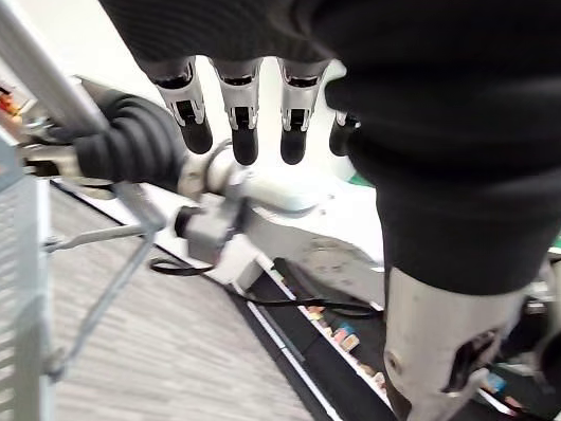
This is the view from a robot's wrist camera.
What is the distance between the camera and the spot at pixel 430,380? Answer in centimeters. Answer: Estimated at 10.0cm.
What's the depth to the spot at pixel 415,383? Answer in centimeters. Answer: The spot at pixel 415,383 sits about 10.4cm away.
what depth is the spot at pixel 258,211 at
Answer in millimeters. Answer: 267mm from the camera.
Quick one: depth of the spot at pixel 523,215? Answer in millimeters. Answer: 55mm, roughly.
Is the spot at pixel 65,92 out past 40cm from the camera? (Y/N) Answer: N
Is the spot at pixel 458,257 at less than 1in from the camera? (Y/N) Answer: N
